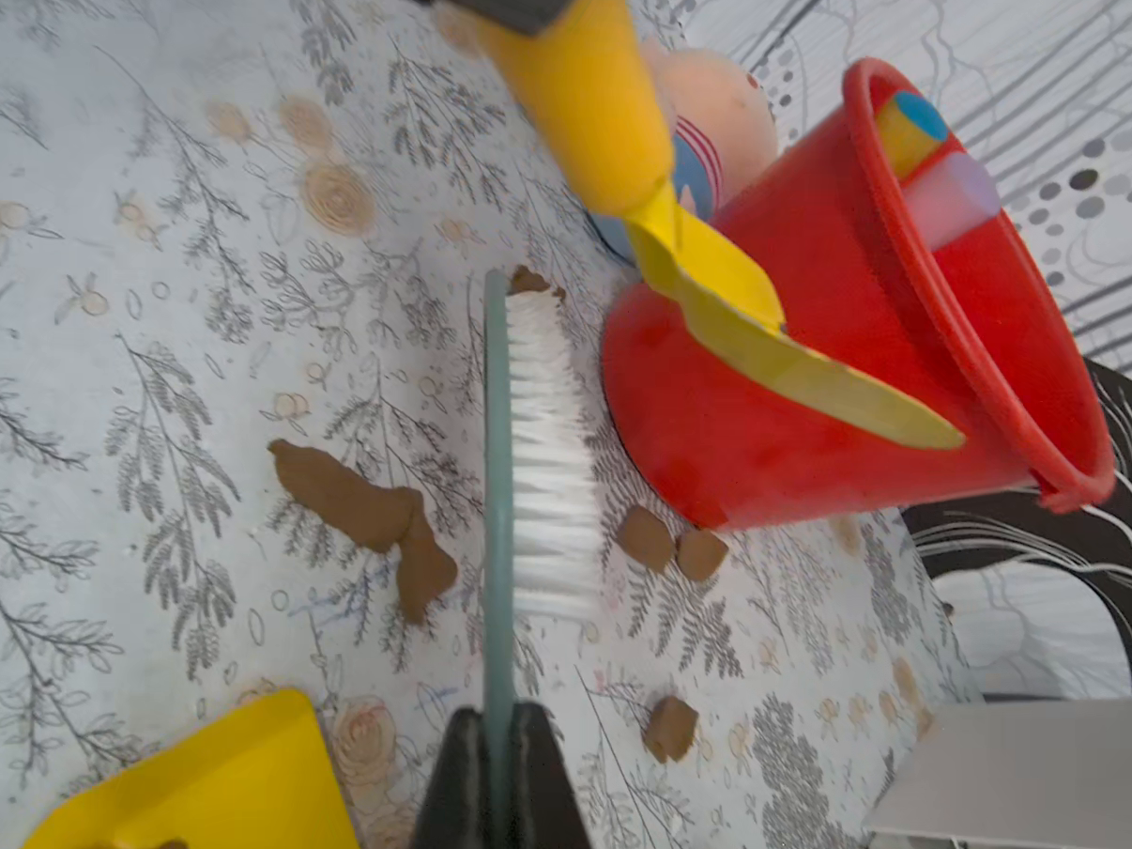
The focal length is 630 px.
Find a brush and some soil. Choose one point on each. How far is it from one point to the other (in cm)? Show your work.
Brush: pixel (546, 451), depth ~ 11.7 cm
Soil: pixel (360, 505), depth ~ 24.7 cm
Difference across the image ~ 7.1 cm
Depth difference = 24.7 - 11.7 = 13.0 cm
Total distance = sqrt(difference across the image**2 + depth difference**2) = sqrt(7.1**2 + 13.0**2) = 14.8 cm
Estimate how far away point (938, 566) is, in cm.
58.0
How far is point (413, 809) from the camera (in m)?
0.228
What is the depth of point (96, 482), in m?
0.205
